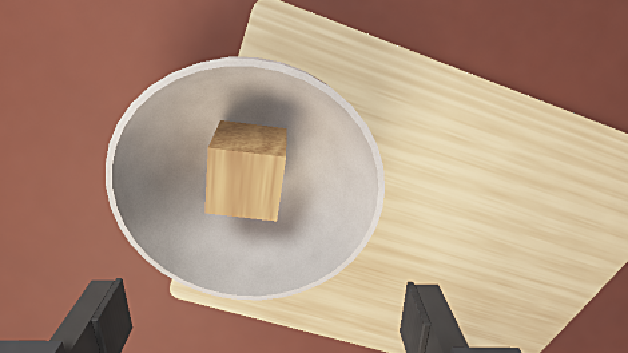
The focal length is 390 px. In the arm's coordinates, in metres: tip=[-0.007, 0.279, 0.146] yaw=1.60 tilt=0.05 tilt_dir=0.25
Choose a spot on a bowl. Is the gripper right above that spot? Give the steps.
Bowl: pixel (311, 193)
Going straight down, the gripper lands at: (271, 206)
Gap right in the image ≈ 0.024 m
Gap up in the image ≈ -0.011 m, ignoring height (the point only appears above the landing spot because of the viewpoint)
Image right, in the arm's axes = (cos(yaw), sin(yaw)) = (cos(1.60), sin(1.60)) = (-0.029, 1.000)
Image up, in the arm's axes = (-sin(yaw), cos(yaw)) = (-1.000, -0.029)
Move = gap right × image right + gap up × image up = 0.024 × (-0.029, 1.000) + (-0.011) × (-1.000, -0.029) = (0.010, 0.024) m
Target = tip + move = (-0.007, 0.279) + (0.010, 0.024) = (0.003, 0.303) m
Length of the move = √(0.010² + 0.024²) = 0.026 m
Lined up (within 0.02 m)? 0.026 ≥ 0.02, so no
